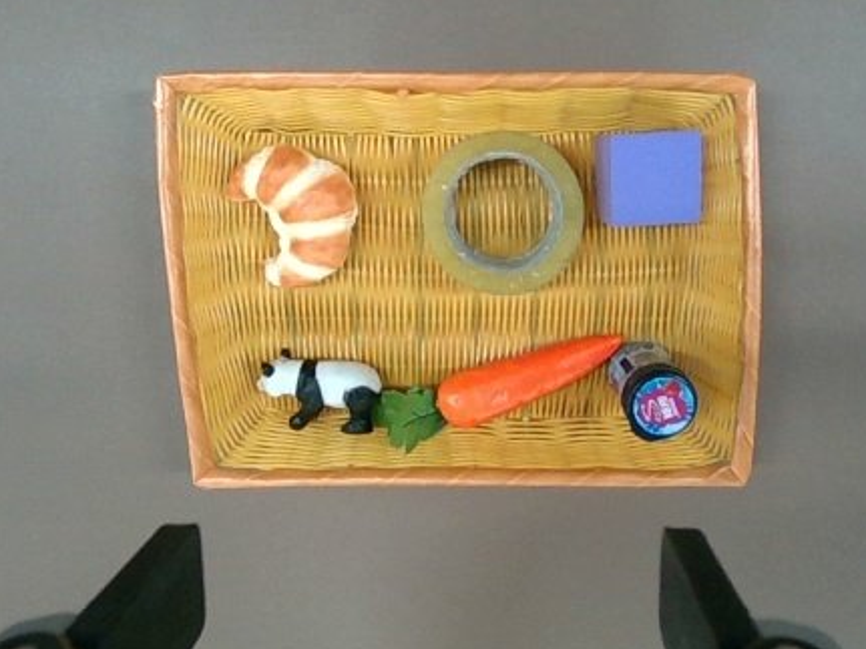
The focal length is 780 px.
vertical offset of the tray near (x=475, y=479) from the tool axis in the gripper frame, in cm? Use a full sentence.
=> The up/down offset of the tray near (x=475, y=479) from the tool axis, in the tool frame, is 11.1 cm down.
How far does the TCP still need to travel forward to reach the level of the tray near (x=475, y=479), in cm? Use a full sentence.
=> In the pointing direction, the distance still to close between the jaws and the tray near (x=475, y=479) is 37.4 cm.
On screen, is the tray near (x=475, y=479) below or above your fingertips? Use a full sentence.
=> In the picture, the tray near (x=475, y=479) is above the fingertips.
